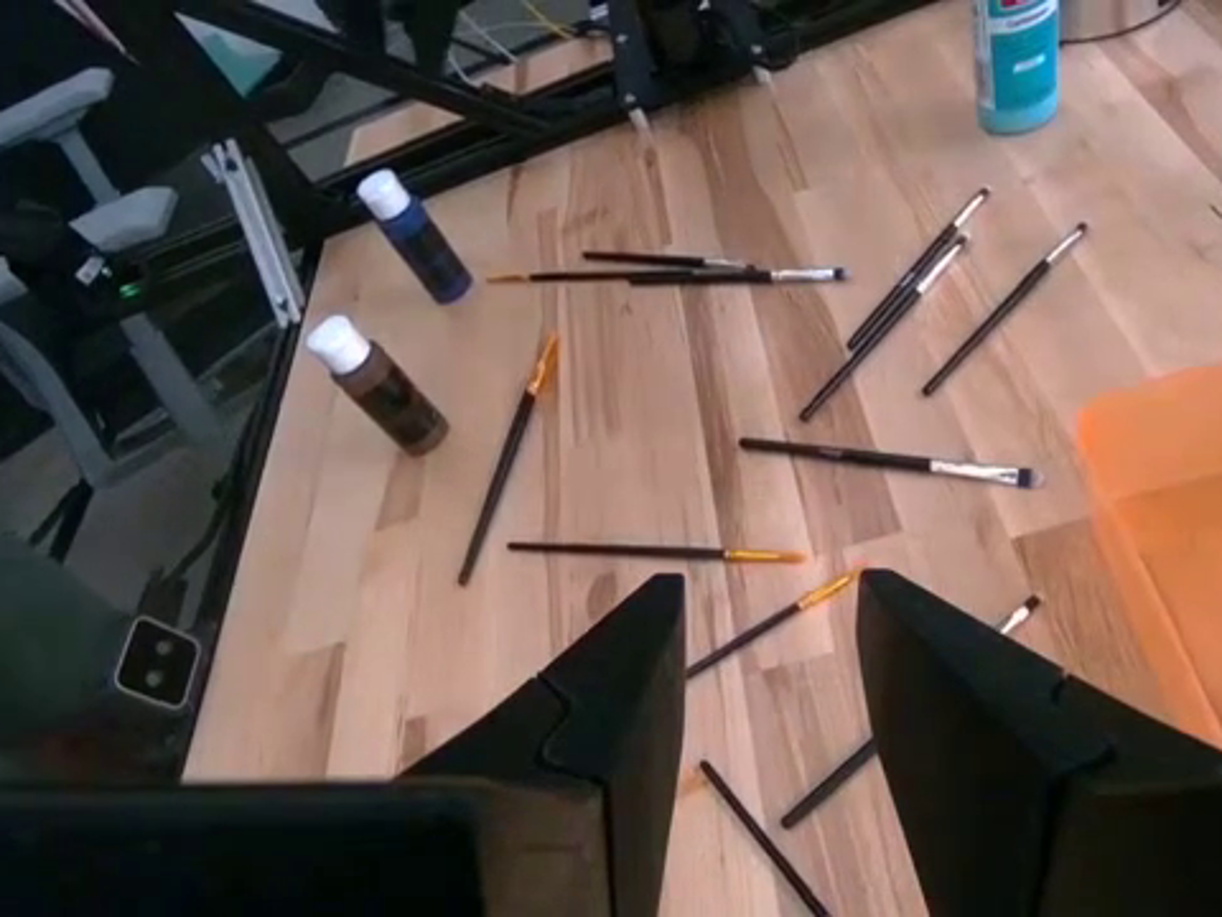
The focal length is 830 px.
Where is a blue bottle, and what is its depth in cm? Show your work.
Location: (416, 235)
Opposite edges: (370, 174), (460, 297)
Size in pixels = sqrt((460 - 370)^2 + (297 - 174)^2) = 152 px
Physical size ≈ 10.2 cm
Distance from the camera = focal length * physical size / size in pixels = 830 * 10.2 / 152 = 55.7 cm
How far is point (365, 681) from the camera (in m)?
0.438
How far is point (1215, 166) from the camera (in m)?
0.458
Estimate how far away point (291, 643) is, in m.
0.470
